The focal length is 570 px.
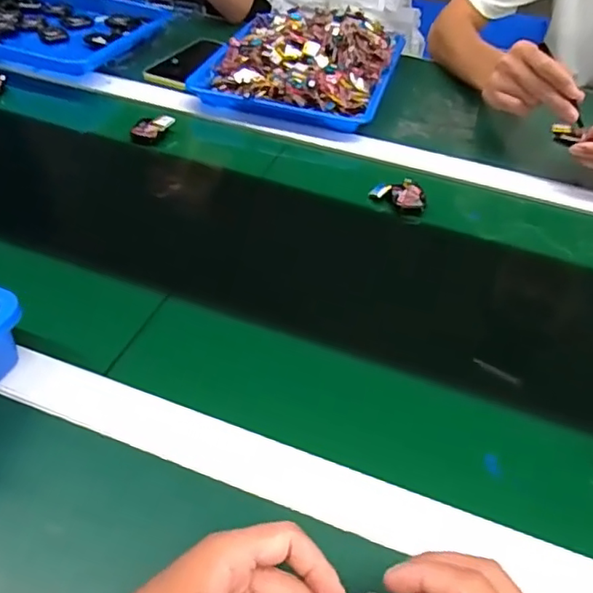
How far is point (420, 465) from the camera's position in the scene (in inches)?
19.02

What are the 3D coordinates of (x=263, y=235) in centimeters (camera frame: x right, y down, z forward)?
(-7.6, -14.2, 131.7)

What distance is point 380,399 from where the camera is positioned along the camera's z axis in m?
0.503

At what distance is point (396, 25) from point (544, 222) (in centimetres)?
96.2

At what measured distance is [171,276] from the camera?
137.8 centimetres

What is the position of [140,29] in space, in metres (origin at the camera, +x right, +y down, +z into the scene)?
(-0.221, -0.380, 0.805)

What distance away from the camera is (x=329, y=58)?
2.488 ft

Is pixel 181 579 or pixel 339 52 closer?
pixel 181 579

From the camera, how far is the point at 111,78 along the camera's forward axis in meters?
0.749

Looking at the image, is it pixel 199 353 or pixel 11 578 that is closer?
pixel 11 578

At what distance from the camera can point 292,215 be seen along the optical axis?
1.285 meters

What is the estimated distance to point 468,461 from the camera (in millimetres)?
469

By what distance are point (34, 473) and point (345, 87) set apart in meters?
0.560

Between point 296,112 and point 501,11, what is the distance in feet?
1.321

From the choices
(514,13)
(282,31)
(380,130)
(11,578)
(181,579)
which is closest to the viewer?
(181,579)

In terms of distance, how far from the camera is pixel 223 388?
1.618 feet

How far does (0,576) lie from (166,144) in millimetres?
500

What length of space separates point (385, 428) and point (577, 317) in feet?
2.173

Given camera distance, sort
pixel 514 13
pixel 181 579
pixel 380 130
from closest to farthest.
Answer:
pixel 181 579 < pixel 380 130 < pixel 514 13

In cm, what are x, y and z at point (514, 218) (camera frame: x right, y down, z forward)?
(28.1, -10.0, 72.9)

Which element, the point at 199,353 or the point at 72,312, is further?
the point at 72,312

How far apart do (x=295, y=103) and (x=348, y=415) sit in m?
0.391

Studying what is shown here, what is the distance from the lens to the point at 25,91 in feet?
2.432
